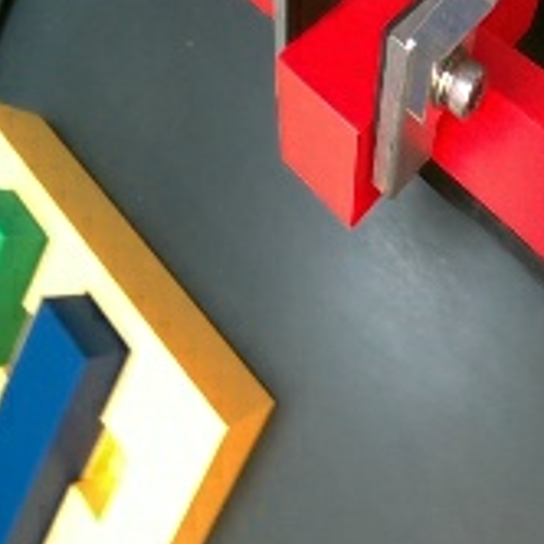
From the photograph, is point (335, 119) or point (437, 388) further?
point (437, 388)

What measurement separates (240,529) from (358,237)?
0.14 meters

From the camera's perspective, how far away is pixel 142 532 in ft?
0.87

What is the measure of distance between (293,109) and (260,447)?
0.602 ft

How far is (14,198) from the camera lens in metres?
0.30

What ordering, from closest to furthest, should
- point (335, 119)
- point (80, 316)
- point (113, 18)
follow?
point (335, 119) → point (80, 316) → point (113, 18)

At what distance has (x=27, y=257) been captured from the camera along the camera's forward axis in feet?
0.95

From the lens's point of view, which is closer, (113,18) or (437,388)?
(437,388)

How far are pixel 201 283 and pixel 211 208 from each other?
0.04 meters

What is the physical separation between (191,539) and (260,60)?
0.20 metres

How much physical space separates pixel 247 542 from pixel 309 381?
0.261 feet

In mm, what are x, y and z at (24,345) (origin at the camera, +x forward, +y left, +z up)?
(264, 120, -26)

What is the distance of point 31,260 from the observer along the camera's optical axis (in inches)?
11.54

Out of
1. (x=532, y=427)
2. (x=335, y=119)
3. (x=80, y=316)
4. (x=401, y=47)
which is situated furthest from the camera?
(x=80, y=316)

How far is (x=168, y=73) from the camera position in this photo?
1.072 ft

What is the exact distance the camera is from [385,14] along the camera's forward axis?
153mm

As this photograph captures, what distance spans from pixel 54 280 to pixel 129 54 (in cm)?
12.4

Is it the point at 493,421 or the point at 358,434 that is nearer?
the point at 493,421

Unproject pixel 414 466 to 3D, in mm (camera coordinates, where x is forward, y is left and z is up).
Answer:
(258, -72, -73)

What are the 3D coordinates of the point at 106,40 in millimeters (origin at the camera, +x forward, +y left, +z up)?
(350, 112, 118)

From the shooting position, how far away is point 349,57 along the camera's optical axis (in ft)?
0.48

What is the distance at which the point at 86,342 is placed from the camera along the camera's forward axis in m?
0.26

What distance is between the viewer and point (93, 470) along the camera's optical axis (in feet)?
0.98
